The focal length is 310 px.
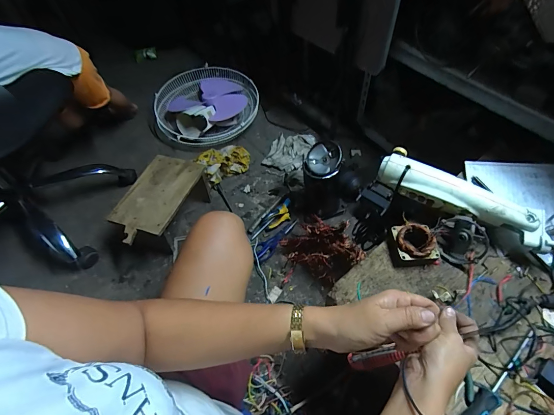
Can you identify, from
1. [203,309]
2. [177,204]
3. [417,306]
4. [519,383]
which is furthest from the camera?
[177,204]

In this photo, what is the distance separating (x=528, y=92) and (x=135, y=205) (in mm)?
1070

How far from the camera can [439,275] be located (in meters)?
0.57

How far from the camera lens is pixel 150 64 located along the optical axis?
1.68 meters

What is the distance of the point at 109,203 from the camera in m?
1.14

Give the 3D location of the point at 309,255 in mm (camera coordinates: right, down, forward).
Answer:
(94, 138, 888)

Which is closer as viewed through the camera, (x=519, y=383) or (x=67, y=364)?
(x=67, y=364)

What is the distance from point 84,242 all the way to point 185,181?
39.1 cm

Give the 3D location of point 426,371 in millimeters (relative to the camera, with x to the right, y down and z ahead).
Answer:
(161, 177, 328)

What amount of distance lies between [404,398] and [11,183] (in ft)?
3.79

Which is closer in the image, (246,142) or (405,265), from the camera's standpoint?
(405,265)

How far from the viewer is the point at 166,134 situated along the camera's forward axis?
127.4cm

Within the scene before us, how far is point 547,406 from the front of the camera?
0.43m

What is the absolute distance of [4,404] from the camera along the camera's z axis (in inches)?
7.26

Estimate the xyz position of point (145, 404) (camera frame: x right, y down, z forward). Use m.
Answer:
(-0.104, 0.157, 0.252)

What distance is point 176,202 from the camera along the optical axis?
918mm

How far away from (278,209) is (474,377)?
2.337 feet

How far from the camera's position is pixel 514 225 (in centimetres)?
55.3

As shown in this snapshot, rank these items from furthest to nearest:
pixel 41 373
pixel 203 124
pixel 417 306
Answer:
pixel 203 124 → pixel 417 306 → pixel 41 373

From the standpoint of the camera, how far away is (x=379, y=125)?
120.2cm

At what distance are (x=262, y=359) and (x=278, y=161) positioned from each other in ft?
2.44

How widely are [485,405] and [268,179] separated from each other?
3.026ft

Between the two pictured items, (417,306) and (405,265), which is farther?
(405,265)
